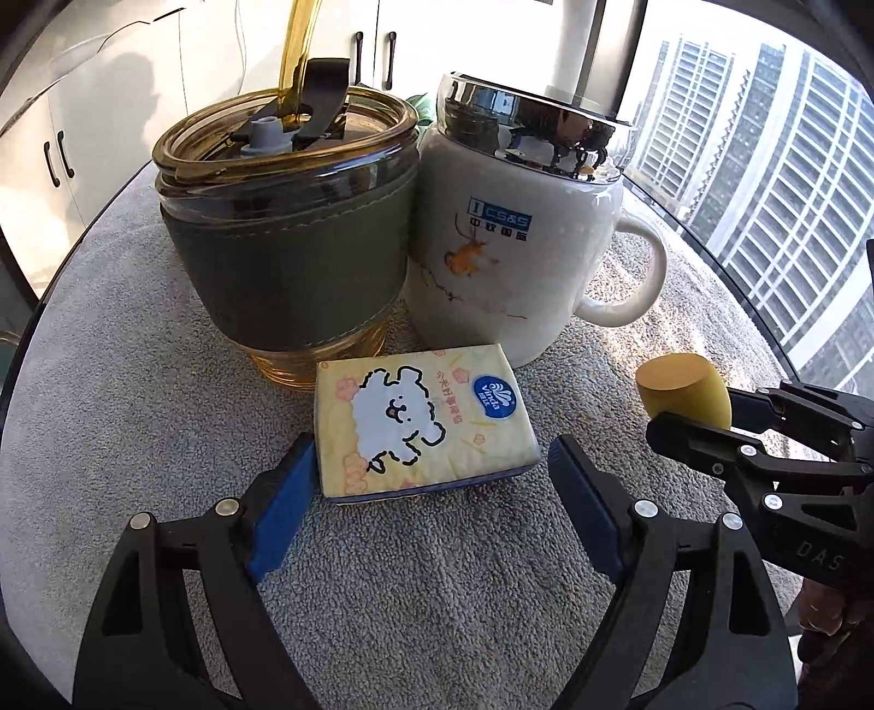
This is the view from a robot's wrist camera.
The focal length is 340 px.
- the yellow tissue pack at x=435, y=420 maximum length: 0.07 metres
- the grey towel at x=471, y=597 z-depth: 0.10 metres
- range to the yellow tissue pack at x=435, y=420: 0.11 metres
